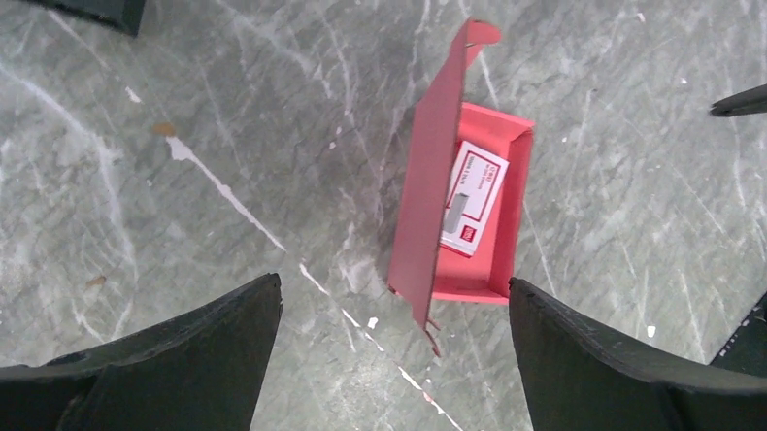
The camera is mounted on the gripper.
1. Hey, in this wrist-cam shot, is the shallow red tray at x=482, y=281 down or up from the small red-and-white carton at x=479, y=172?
Down
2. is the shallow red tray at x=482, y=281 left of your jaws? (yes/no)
No
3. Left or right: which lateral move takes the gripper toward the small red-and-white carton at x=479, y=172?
Right
